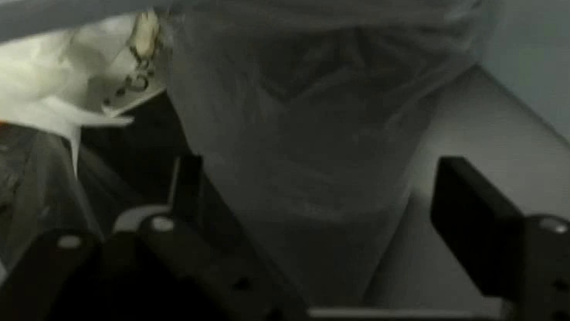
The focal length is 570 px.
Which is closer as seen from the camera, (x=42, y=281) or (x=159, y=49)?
(x=42, y=281)

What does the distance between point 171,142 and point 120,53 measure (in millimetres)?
108

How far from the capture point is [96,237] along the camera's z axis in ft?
0.373

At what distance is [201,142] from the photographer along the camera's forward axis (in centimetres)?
38.4

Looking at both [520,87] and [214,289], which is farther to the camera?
[520,87]

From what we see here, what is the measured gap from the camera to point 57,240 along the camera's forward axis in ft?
0.354

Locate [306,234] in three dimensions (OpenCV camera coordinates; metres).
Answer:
(0.013, 0.048, 0.373)

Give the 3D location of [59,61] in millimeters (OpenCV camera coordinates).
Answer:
(-148, -65, 355)

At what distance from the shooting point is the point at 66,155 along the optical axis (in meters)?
0.462

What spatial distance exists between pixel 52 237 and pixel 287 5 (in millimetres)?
237

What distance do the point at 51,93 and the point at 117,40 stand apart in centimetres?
6.0

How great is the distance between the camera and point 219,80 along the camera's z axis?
0.352m

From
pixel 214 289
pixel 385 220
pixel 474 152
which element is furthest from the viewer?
pixel 385 220

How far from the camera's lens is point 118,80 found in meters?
0.429

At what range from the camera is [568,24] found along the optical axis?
250 mm

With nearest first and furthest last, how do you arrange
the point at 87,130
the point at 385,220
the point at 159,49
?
the point at 385,220, the point at 159,49, the point at 87,130

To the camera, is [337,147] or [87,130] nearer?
[337,147]

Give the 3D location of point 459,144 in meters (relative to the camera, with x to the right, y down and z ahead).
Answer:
(0.092, -0.009, 0.317)

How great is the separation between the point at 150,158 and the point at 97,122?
5.9cm

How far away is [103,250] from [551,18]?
8.69 inches

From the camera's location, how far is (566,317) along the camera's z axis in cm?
9.3

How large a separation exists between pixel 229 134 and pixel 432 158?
120 mm

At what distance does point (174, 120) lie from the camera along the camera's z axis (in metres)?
0.504
